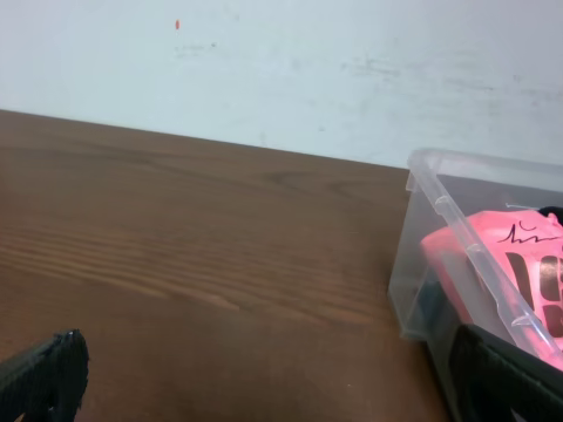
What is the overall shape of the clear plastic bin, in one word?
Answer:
Rectangular
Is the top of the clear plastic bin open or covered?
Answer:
Open
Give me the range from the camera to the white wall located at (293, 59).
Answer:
0.550 meters
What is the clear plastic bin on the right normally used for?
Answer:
It is used for holding and storing things.
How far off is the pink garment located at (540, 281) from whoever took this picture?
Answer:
0.220 meters
